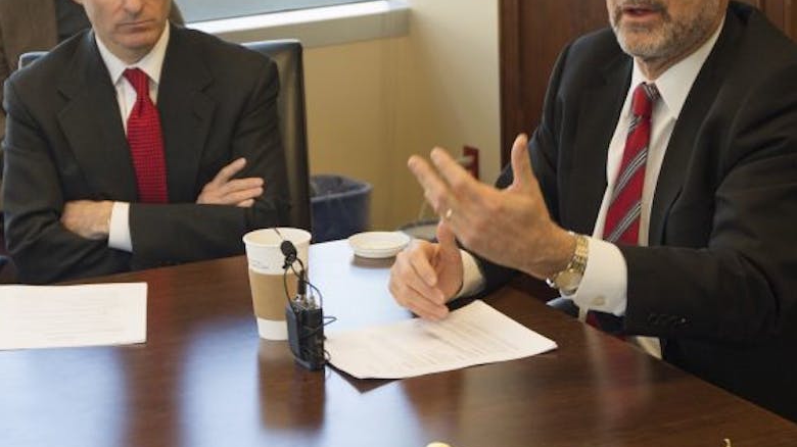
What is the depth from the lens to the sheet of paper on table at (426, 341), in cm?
244.1
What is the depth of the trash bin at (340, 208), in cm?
518.4
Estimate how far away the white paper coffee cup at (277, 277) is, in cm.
245.1
